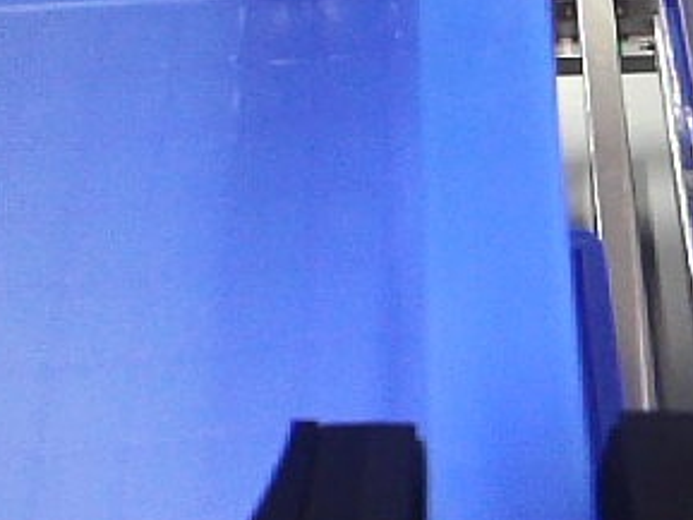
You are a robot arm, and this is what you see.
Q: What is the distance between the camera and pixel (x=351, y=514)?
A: 0.096 m.
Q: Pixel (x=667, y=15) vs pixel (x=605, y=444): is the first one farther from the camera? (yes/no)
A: Yes.
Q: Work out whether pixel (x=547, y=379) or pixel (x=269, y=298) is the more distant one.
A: Pixel (x=269, y=298).
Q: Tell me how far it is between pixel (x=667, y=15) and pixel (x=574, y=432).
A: 0.368 m.
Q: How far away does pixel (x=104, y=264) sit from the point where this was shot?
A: 0.309 m.
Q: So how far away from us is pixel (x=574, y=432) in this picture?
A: 0.116 m.
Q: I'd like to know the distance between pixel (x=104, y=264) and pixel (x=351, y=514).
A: 0.222 m.
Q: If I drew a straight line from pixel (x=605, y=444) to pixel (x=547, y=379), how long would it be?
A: 0.011 m.
